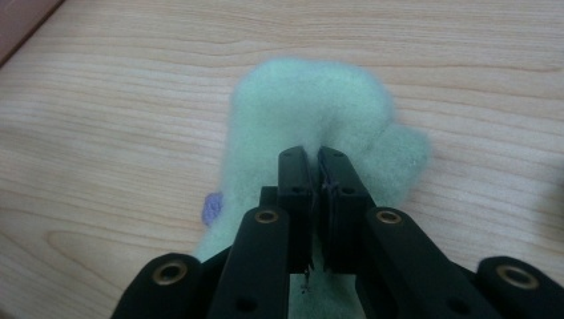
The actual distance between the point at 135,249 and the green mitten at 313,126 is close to 9.2 centimeters.
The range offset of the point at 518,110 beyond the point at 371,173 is 3.1 centimeters.
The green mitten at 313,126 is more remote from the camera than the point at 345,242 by 2.7 centimeters.
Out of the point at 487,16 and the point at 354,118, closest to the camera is the point at 354,118.
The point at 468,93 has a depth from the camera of 12.9 centimeters.
